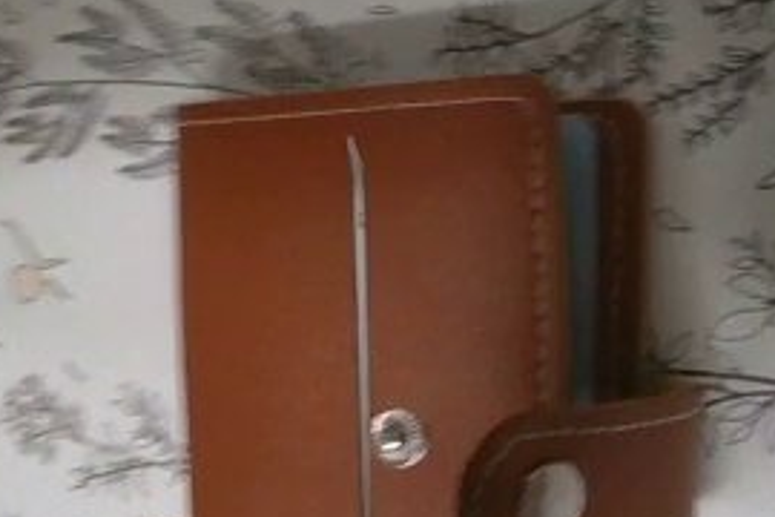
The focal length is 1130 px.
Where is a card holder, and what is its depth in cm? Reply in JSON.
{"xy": [483, 308], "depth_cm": 15.8}
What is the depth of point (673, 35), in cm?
16.3
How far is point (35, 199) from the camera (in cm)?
22.8
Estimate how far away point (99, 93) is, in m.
0.217
